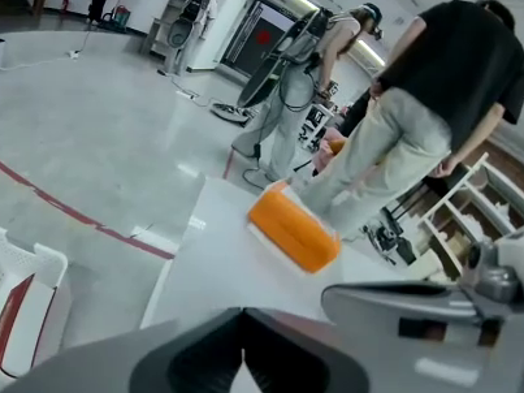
The true width of the orange box is 3 inches.
Judging from the image, the orange box is about 6 inches long.
